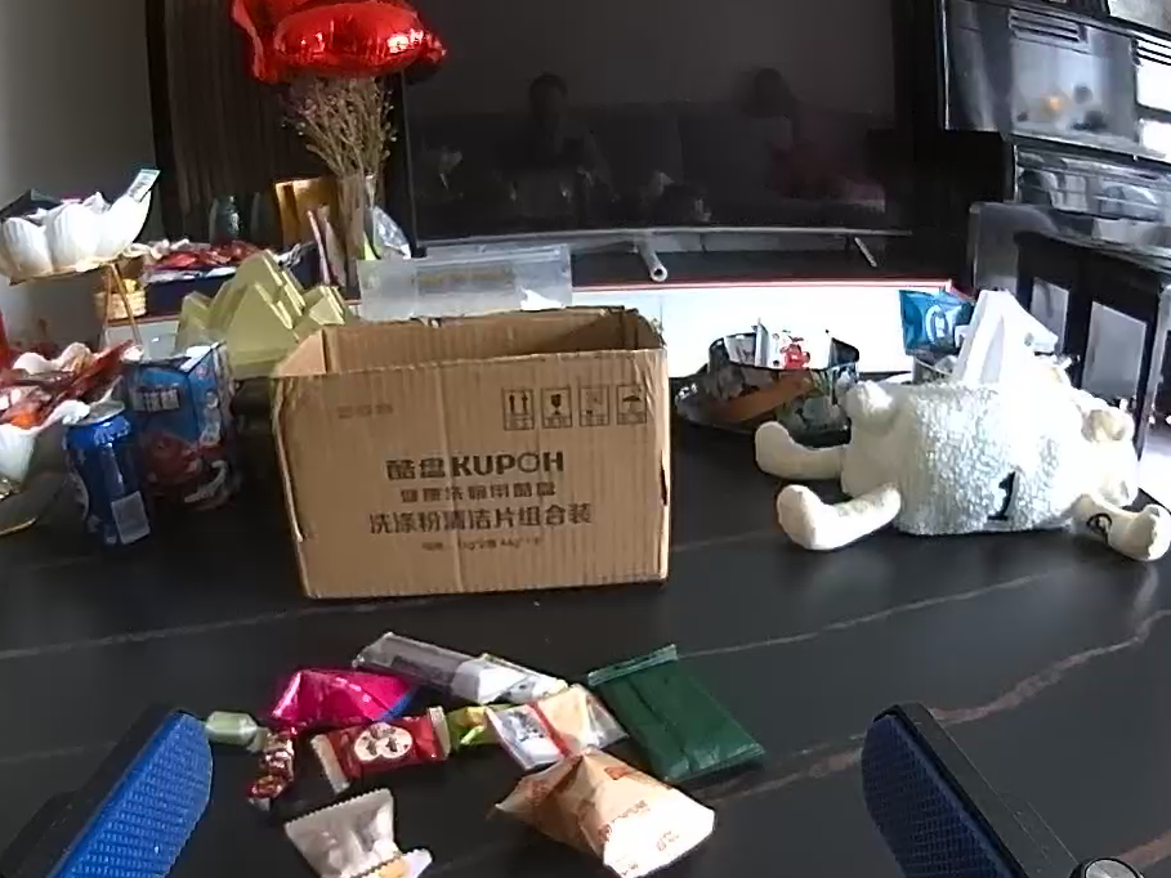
the cardboard box at (470, 452) physical width (cm) = 23.0
the cardboard box at (470, 452) distance to camera (cm) = 45.7
